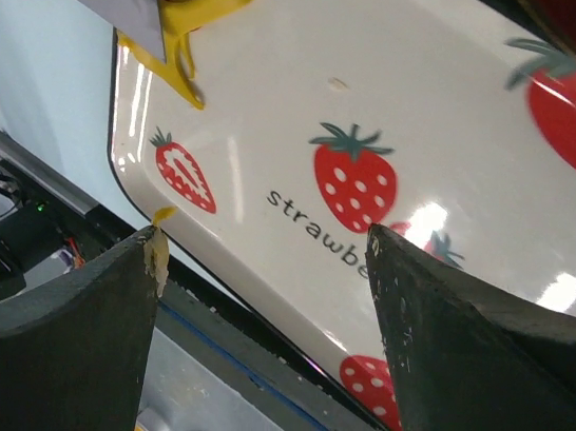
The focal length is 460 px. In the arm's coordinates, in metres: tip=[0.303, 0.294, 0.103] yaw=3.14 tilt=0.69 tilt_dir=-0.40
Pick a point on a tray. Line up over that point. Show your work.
Tray: at (366, 67)
Where the gripper would land: (380, 128)
Offset right in the image ≈ -0.010 m
Offset up in the image ≈ 0.027 m
Image right, in the arm's axes = (cos(yaw), sin(yaw)) = (cos(3.14), sin(3.14)) = (-1.000, 0.002)
Image up, in the arm's axes = (-sin(yaw), cos(yaw)) = (-0.002, -1.000)
Move = offset right × image right + offset up × image up = -0.010 × (-1.000, 0.002) + 0.027 × (-0.002, -1.000) = (0.010, -0.027) m
Goal = tip + move = (0.303, 0.294) + (0.010, -0.027) = (0.313, 0.267) m
Distance to move = √(0.010² + (-0.027)²) = 0.029 m
Already lined up (within 0.02 m)? 0.029 ≥ 0.02, so no
